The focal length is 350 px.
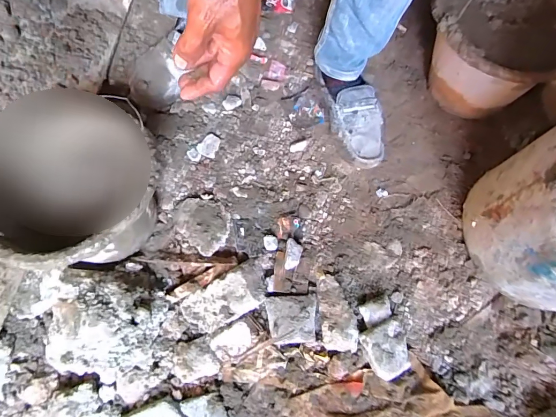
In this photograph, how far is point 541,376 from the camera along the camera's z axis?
54.3 cm

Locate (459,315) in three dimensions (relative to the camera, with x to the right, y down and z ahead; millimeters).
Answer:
(296, 175, 573)

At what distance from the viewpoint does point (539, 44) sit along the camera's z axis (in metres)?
0.57

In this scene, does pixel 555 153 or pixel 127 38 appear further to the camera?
pixel 127 38

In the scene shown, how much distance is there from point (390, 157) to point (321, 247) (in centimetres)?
22.5

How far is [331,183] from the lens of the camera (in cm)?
65.5

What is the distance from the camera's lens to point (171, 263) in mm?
609

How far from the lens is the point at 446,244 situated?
603 mm

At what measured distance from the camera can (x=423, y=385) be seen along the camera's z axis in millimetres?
535

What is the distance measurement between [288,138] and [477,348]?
0.49m

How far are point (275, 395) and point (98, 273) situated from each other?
0.34m

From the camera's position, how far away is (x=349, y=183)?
656 mm

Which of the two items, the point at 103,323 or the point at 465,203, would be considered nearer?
the point at 103,323

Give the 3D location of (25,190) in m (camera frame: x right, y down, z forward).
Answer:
(-0.329, -0.023, 0.458)

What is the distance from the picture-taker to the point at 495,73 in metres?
0.53

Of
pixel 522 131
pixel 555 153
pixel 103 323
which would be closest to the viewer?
pixel 555 153

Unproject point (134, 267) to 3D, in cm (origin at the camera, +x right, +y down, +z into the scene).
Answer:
(-24.3, 10.0, 59.7)

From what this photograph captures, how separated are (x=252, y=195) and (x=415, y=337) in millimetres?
364

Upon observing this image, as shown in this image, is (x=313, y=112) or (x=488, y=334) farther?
(x=313, y=112)

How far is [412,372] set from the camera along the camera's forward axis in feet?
1.80

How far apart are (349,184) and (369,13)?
0.917 feet

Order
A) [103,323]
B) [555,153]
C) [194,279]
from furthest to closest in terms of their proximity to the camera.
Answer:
[194,279] → [103,323] → [555,153]

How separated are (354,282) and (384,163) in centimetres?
23.6
